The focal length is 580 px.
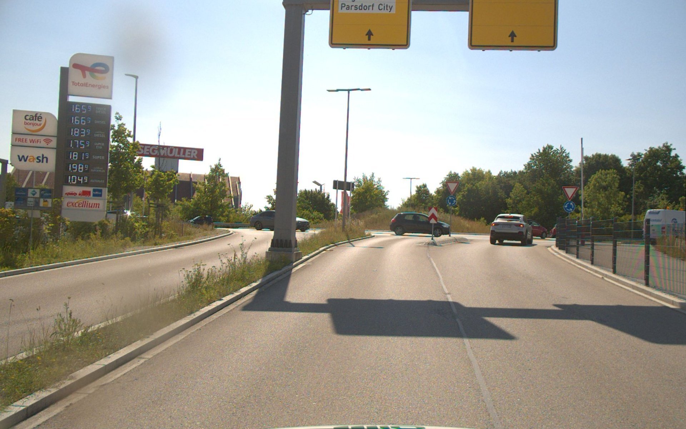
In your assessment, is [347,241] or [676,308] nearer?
[676,308]

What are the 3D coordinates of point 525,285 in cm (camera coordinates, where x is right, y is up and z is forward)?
(377, -150, 1229)

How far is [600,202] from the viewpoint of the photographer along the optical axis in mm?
71904

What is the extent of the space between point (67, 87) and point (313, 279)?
11.8 meters

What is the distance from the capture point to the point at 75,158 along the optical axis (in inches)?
753

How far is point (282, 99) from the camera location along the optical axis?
1658 centimetres

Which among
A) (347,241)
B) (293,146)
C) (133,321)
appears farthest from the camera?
(347,241)

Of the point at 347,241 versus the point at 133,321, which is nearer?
the point at 133,321

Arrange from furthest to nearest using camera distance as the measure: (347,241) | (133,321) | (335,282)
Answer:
1. (347,241)
2. (335,282)
3. (133,321)

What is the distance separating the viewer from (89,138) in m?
19.2

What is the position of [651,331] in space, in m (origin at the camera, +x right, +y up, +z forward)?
(4.01, -1.52, 7.64)

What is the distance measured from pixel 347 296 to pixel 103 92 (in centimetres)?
1314

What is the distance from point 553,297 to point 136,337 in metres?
7.37

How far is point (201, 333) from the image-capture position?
7205 millimetres

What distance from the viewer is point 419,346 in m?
6.71

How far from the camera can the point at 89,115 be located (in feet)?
63.0

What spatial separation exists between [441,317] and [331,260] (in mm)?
9201

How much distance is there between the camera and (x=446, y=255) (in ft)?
66.5

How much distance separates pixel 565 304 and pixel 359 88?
80.8ft

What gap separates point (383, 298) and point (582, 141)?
26.7 m

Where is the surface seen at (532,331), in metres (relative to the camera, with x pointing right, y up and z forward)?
(2.39, -1.50, 7.51)

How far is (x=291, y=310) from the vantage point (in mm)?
9051

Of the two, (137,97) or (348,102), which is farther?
(348,102)
